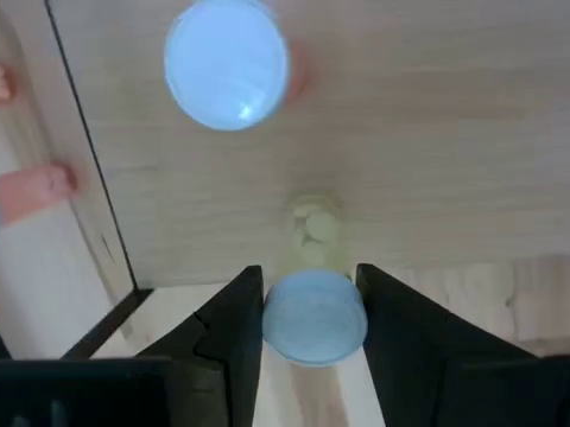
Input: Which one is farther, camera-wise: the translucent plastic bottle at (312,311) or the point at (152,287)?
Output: The point at (152,287)
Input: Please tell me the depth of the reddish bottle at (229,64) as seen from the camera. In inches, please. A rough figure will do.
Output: 3 in
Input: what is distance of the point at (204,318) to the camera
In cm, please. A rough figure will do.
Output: 7 cm
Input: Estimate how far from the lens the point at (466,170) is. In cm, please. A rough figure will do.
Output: 13 cm
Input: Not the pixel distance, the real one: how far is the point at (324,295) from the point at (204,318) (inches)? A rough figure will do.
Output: 1 in
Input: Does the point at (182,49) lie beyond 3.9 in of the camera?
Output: No
